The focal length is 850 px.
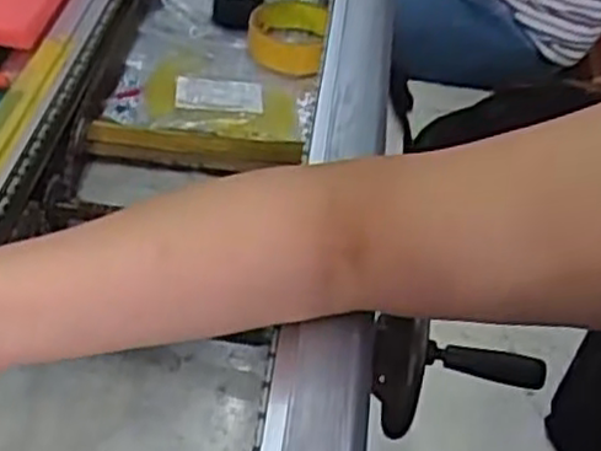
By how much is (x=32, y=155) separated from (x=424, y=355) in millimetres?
273

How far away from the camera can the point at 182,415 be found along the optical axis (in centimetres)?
52.7

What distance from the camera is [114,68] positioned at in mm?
702

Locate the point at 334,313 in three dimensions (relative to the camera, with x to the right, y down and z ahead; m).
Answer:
(0.017, 0.045, 0.439)

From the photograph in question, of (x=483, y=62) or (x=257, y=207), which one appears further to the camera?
(x=483, y=62)

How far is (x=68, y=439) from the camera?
1.646 feet

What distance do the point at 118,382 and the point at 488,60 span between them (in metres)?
0.635

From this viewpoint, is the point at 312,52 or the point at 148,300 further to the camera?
the point at 312,52

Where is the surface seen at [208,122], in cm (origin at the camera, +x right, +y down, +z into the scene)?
(-7.5, -8.4, 68.1)

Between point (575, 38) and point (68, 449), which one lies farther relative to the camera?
point (575, 38)

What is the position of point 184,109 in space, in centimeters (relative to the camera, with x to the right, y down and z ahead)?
(-9.4, -9.5, 68.5)

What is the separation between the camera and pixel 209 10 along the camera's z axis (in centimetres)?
80.1

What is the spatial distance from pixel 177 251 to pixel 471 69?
0.677 m

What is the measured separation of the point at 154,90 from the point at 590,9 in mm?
526

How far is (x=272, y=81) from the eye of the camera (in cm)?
73.6

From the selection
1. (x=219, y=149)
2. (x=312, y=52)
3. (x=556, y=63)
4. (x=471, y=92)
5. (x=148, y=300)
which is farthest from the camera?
(x=556, y=63)

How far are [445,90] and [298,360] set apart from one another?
0.585 metres

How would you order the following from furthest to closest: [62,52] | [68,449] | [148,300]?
[62,52] → [68,449] → [148,300]

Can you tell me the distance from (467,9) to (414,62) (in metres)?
0.091

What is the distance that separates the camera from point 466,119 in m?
0.927

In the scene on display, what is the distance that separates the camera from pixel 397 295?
15.99 inches

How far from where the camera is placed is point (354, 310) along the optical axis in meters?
0.432

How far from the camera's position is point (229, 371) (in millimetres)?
569
